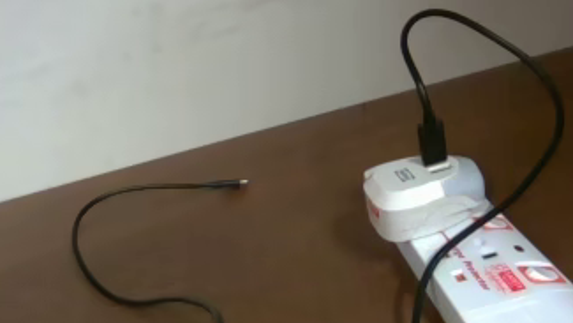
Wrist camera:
Where along the depth axis is the pale wall near (108, 7), counting from the camera? Measure in cm. Round it. Leave out the unit.
Answer: 55
